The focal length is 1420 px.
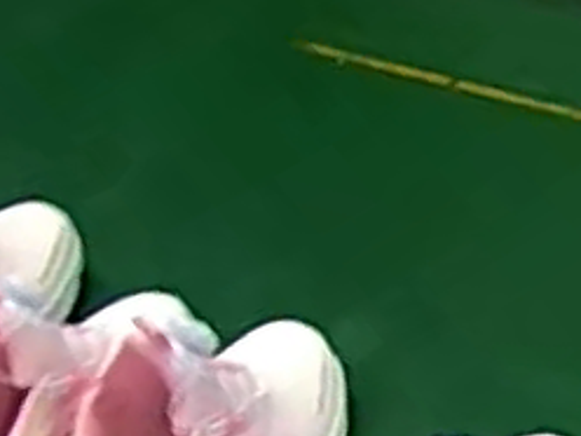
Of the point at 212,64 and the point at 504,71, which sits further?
the point at 212,64

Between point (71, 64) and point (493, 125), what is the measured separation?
1.467 ft

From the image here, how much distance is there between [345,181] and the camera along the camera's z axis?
149.2 centimetres

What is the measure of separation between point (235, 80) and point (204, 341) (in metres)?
0.740

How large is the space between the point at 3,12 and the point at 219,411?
0.917m

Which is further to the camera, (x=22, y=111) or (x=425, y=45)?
(x=22, y=111)

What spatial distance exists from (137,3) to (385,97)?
28.4cm

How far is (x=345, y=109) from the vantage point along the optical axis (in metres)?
1.447

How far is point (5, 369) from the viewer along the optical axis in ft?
2.351

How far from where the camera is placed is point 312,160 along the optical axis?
147.2cm

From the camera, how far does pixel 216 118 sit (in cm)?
145.7

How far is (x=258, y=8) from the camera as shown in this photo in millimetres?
1401

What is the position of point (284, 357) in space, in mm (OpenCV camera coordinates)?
(-3, 79, 801)

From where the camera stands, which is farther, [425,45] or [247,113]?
[247,113]

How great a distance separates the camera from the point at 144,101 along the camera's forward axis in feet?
4.846

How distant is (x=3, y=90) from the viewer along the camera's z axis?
1.505m

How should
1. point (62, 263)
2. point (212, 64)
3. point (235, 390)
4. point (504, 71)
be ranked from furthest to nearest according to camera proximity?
point (212, 64)
point (504, 71)
point (62, 263)
point (235, 390)

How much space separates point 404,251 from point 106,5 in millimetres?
397

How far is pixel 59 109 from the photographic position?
1.483 m

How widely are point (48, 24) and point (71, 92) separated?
0.077 metres

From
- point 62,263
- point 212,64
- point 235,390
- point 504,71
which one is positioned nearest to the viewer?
point 235,390

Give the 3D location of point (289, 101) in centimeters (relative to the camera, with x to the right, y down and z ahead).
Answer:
(-0.1, -11.6, 143.0)

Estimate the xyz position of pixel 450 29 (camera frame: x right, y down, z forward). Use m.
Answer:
(0.146, -0.172, 1.295)
